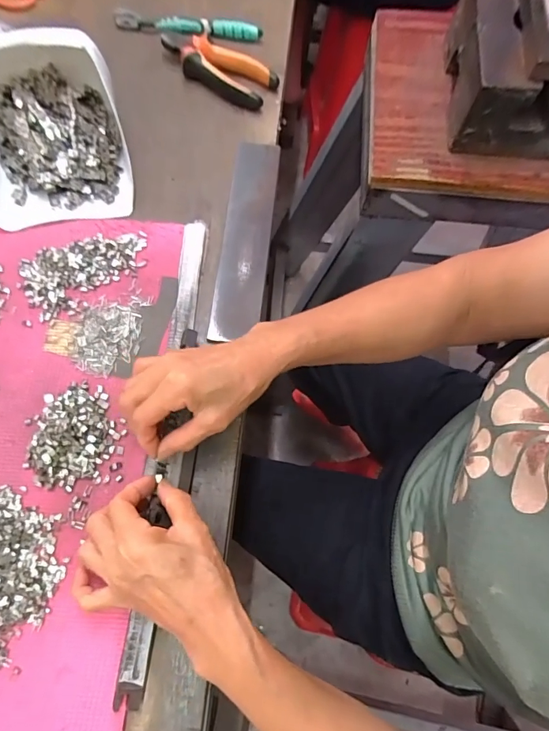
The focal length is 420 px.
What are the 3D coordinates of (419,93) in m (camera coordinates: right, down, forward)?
(0.182, -0.344, 0.627)

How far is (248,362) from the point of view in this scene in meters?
0.33

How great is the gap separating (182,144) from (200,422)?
14.09 inches

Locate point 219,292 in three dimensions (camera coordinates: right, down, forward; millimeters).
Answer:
(-58, -67, 429)

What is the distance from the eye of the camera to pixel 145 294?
0.42 m

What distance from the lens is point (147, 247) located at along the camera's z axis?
0.44 meters

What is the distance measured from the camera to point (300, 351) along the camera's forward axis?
0.34 m

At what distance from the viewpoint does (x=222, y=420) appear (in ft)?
1.06

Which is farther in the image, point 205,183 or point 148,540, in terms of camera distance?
point 205,183

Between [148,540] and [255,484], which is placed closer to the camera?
[148,540]

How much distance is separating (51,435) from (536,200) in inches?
24.41

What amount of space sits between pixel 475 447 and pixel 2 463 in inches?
15.61

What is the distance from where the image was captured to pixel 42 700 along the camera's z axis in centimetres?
27.1

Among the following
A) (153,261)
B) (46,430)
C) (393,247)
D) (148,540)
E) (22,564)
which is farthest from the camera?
(393,247)

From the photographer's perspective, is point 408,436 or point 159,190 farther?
point 408,436

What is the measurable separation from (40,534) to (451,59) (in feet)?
2.45

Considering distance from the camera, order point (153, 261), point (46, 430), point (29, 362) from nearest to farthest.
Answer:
point (46, 430)
point (29, 362)
point (153, 261)

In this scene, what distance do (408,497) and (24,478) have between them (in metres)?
0.37

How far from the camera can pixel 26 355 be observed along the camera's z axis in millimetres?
387

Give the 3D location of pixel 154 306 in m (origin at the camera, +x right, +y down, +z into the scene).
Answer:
(-0.122, -0.054, 0.420)

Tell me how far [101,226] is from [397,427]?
44.3 centimetres

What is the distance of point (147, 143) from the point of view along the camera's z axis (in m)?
0.50

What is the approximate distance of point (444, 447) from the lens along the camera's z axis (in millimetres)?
459
